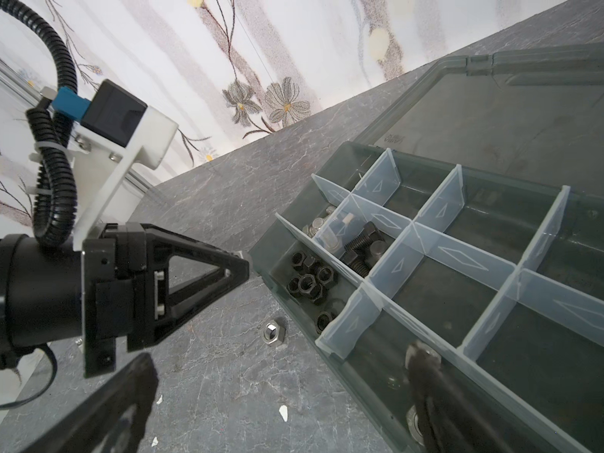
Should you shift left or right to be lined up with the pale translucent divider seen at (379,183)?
right
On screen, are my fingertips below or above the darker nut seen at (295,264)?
below
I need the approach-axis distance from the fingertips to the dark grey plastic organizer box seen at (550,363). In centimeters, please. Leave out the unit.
4.6
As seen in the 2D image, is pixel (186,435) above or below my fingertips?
below
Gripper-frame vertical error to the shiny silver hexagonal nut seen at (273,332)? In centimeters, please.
down: 15.4
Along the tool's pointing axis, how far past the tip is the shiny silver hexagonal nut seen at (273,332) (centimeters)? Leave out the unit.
14.9
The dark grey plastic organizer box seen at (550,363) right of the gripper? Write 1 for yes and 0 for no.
1
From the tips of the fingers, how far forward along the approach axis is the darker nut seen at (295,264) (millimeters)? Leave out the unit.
204
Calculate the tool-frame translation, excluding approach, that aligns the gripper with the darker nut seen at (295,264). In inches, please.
right: 0.9, down: 4.1
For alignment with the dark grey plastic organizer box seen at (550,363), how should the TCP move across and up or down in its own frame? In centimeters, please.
right: 17.5, down: 6.5
